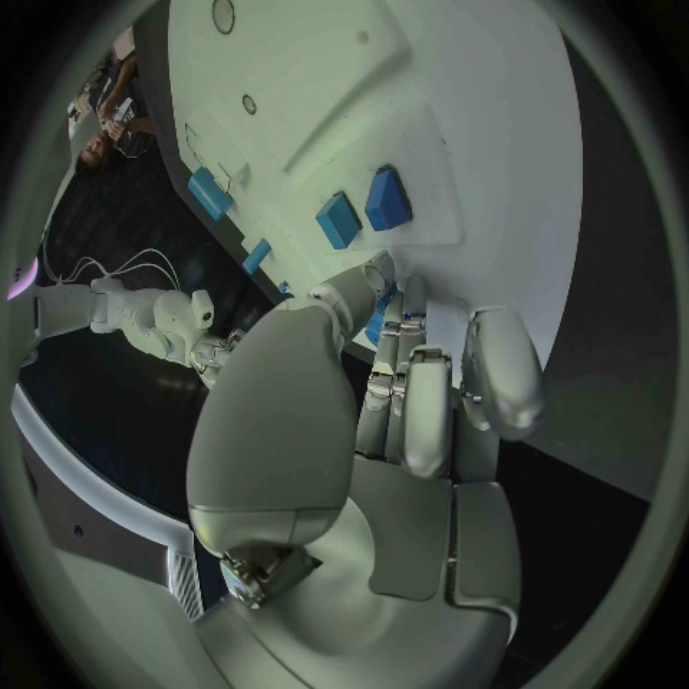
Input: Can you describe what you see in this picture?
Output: A robotic hand reaches over a pale tabletop with several blue objects on it, while another robot arm and a person are visible off to the side.
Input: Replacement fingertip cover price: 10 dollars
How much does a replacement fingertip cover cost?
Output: A replacement fingertip cover costs 10 dollars.
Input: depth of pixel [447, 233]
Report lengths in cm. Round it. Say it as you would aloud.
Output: Eight centimetres.
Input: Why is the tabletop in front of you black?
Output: The tabletop isn't black; it is a pale, whitish colour.
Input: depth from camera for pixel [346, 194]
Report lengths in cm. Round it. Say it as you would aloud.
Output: Ten centimetres.
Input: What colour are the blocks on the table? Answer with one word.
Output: Blue
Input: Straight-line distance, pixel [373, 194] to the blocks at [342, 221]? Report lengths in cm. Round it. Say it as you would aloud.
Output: Three centimetres.
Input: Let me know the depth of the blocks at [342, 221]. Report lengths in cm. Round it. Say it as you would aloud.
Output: Eleven centimetres.
